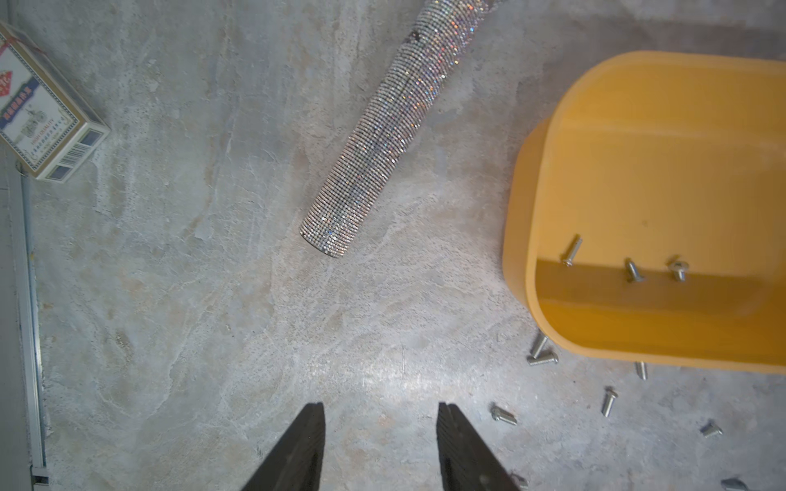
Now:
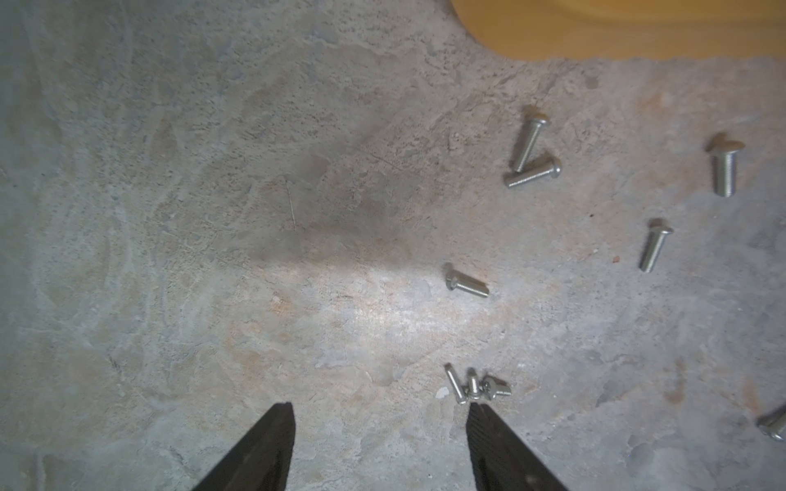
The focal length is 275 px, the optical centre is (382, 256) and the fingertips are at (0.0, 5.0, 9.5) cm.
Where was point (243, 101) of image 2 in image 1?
[386, 306]
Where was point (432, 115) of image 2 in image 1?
[489, 323]
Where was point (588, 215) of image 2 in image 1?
[572, 381]
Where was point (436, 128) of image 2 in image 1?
[491, 330]
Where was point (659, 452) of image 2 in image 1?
out of view
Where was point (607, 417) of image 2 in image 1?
out of view
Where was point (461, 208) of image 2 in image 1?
[502, 372]
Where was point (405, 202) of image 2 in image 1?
[471, 365]
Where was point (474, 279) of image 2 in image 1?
[507, 412]
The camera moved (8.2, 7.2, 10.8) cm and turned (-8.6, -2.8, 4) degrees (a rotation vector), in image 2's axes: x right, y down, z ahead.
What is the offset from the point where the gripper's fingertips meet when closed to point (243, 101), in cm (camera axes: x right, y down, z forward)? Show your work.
Same point in image 1: (386, 306)
Lens distortion: small, but non-square pixels can throw off triangulation
Depth by eye: about 13.0 cm
Right of the camera: about -6.6 cm
Down from the camera: about -6.9 cm
From the fingertips = (right, down, depth) - fingertips = (-6.6, -6.9, 13.0) - (0.0, 5.0, 9.5) = (-6.6, -11.9, 3.5) cm
Between the fingers? no
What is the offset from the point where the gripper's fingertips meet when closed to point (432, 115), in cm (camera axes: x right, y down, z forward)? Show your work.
Same point in image 1: (489, 323)
Lens distortion: small, but non-square pixels can throw off triangulation
Depth by eye: about 12.7 cm
Right of the camera: about 2.3 cm
Down from the camera: about -6.1 cm
From the fingertips = (right, down, depth) - fingertips = (2.3, -6.1, 12.7) - (0.0, 5.0, 9.5) = (2.3, -11.1, 3.2) cm
Between the fingers? no
